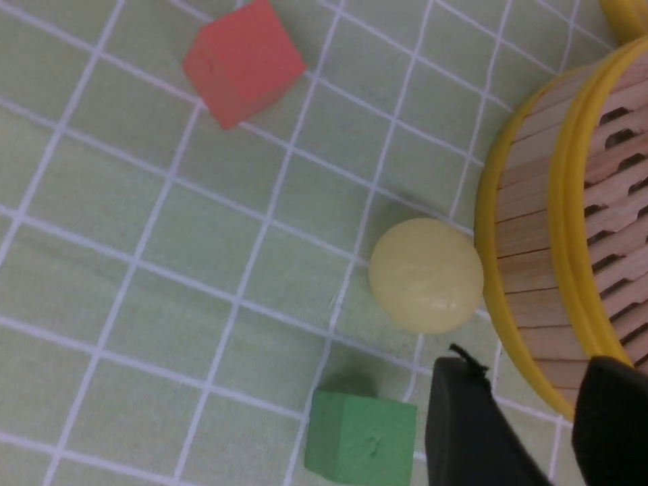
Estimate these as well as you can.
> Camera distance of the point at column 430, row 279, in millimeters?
276 millimeters
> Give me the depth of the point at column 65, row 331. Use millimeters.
240 millimeters
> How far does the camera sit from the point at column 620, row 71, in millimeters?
301 millimeters
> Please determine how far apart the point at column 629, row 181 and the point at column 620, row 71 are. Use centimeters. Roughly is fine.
7 centimeters
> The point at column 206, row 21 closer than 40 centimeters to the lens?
Yes
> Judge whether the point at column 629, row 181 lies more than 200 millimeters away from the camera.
Yes
